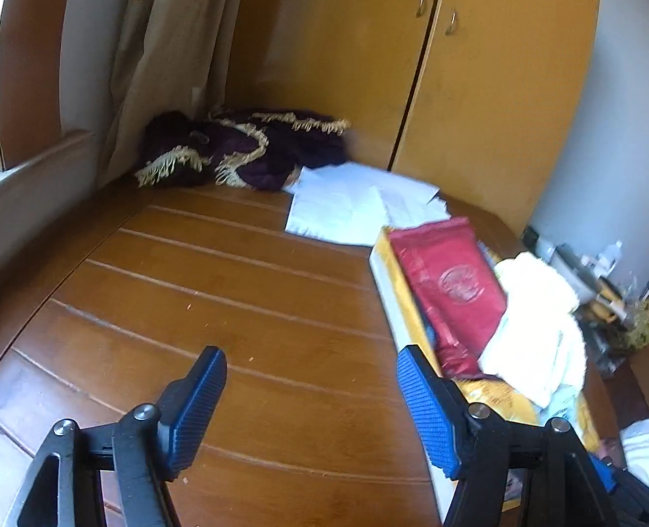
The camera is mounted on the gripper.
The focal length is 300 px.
Between the dark purple fringed cloth located at (237, 149) and the box located at (388, 268), which is further from where the shot was taken? Reply in plain English. -> It's the dark purple fringed cloth.
Compute the norm of the vector from the dark purple fringed cloth located at (237, 149) to the curtain located at (163, 46). Reply in plain English. -> approx 20.6 cm
I need to know: is the curtain located at (163, 46) nearer the camera than the point at (292, 155) is? Write 1 for yes and 0 for no. -> 1
How far does the point at (383, 61) lie from the point of view of this shot? Reply in plain English. -> Approximately 52.8 cm.
Camera-to-point at (212, 496) range? Reply in plain English. -> 12.9 cm or so.
How far from the camera would you say the point at (346, 504) is? Reply in plain English. -> 14.3 cm or so.
